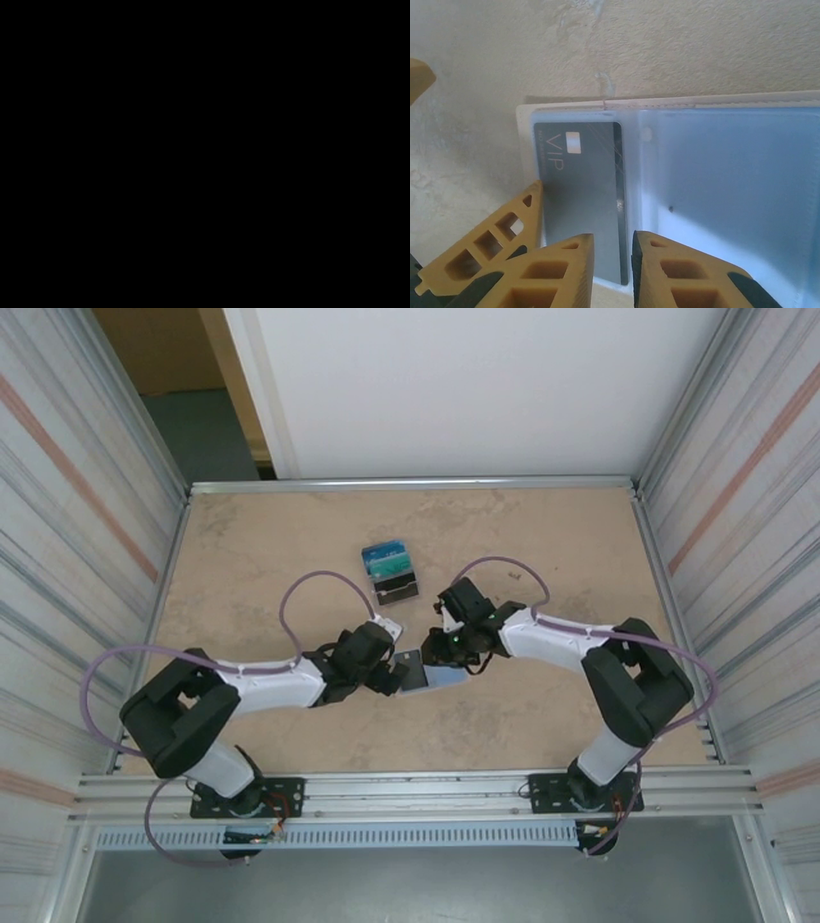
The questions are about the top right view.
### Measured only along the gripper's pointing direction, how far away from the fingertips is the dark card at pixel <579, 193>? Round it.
4 centimetres

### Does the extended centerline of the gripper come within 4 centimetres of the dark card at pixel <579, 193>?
yes

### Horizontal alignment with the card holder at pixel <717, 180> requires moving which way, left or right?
right

